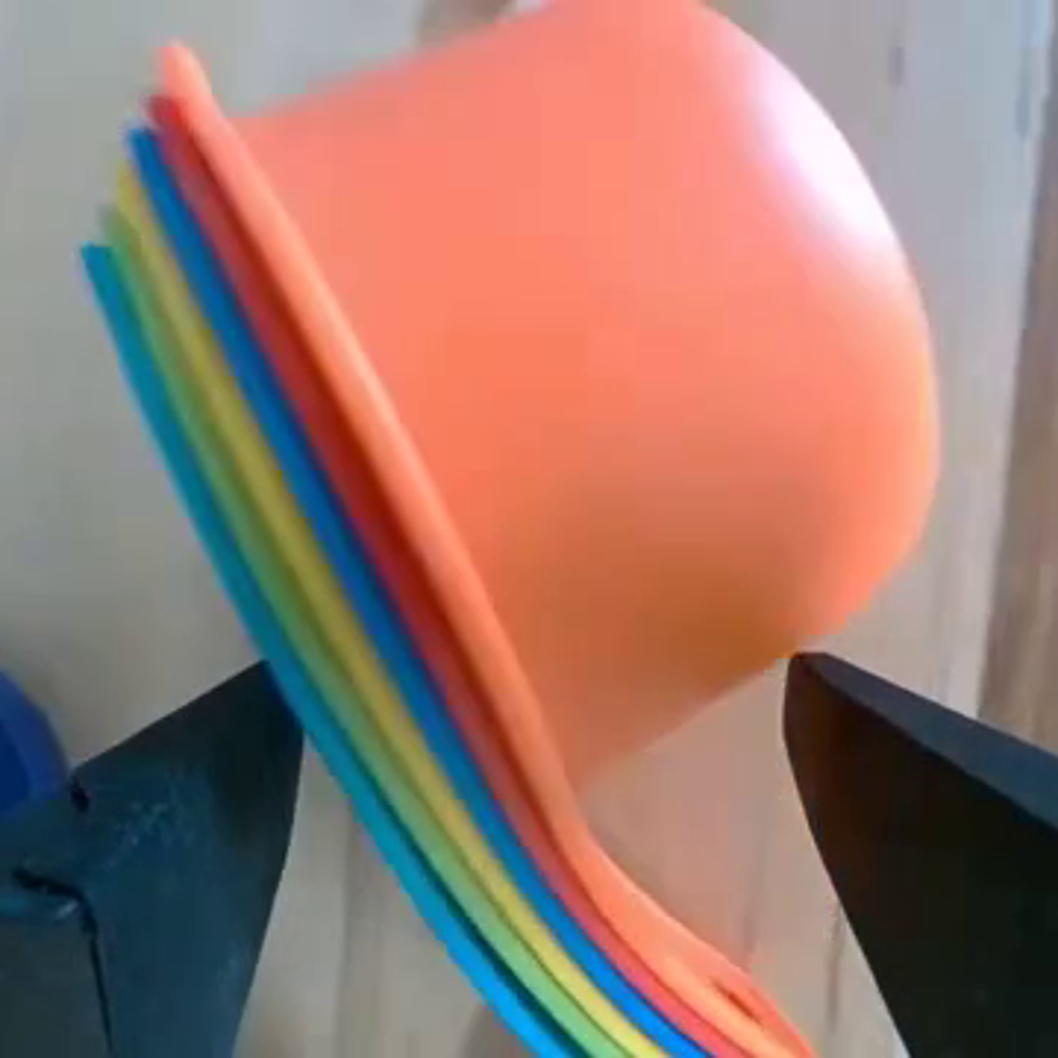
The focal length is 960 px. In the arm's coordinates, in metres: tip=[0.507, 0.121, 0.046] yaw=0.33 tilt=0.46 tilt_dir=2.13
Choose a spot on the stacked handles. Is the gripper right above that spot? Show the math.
Stacked handles: at (609, 941)
Going straight down, the gripper lands at: (555, 694)
Gap right in the picture ≈ 0.006 m
Gap up in the picture ≈ -0.021 m
Picture right, in the arm's axes = (cos(yaw), sin(yaw)) = (cos(0.33), sin(0.33)) = (0.946, 0.324)
Picture up, in the arm's axes = (-sin(yaw), cos(yaw)) = (-0.324, 0.946)
Move = gap right · picture right + gap up · picture up = 0.006 · (0.946, 0.324) + (-0.021) · (-0.324, 0.946) = (0.012, -0.018) m
Target = tip + move = (0.507, 0.121) + (0.012, -0.018) = (0.519, 0.103) m
Distance to move = √(0.012² + (-0.018)²) = 0.022 m
Lined up (within 0.02 m)? 0.022 ≥ 0.02, so no
